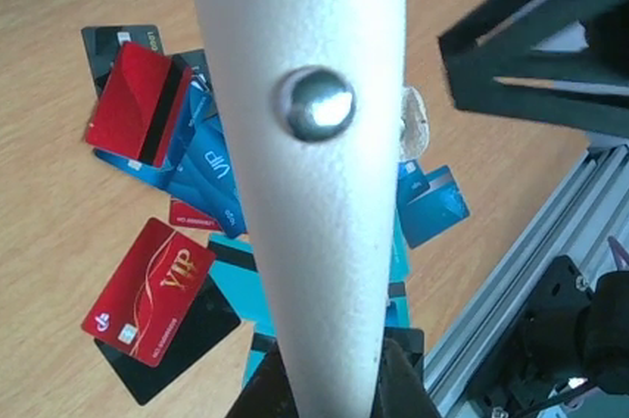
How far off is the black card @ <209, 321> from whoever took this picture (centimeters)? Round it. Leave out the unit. 40
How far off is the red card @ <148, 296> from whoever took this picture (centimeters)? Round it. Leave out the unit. 38
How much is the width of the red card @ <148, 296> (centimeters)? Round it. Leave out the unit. 5
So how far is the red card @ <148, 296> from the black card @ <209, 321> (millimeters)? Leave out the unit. 46
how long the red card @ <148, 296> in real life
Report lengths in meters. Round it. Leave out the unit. 0.08
